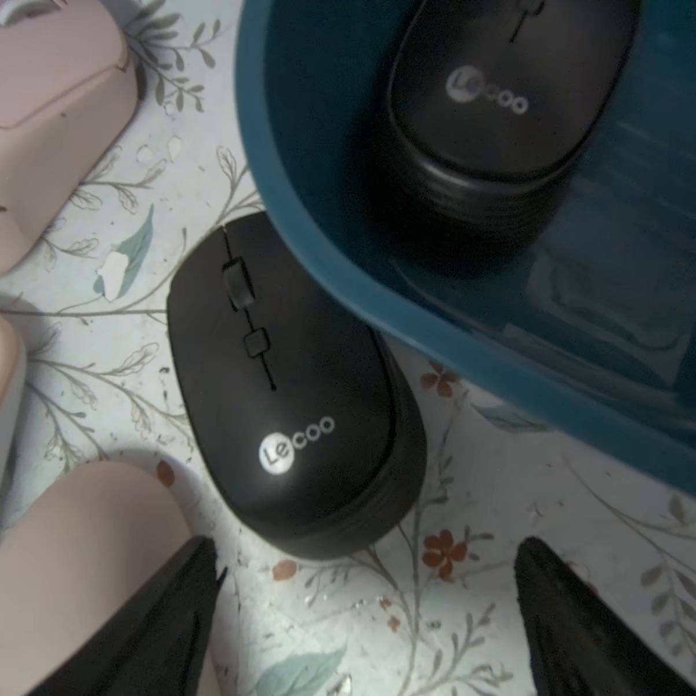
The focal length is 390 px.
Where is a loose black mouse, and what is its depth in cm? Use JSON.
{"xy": [296, 391], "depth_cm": 9.9}
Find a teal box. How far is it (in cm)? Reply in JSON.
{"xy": [596, 374], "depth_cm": 11.9}
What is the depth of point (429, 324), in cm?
6.0
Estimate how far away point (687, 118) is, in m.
0.124
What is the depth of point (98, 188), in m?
0.146
